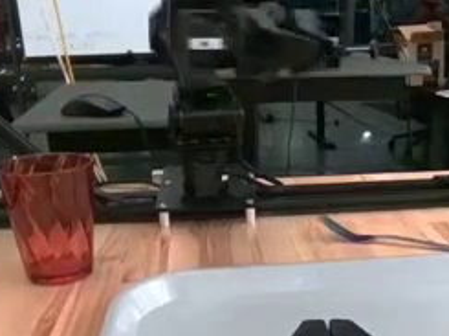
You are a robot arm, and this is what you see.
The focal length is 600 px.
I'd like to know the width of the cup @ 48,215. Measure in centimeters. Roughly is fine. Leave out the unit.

7

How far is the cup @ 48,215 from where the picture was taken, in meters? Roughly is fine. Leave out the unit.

0.53

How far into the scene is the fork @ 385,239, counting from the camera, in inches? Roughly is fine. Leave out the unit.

26

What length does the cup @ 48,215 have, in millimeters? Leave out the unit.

125

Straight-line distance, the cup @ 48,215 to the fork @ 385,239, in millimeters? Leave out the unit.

349

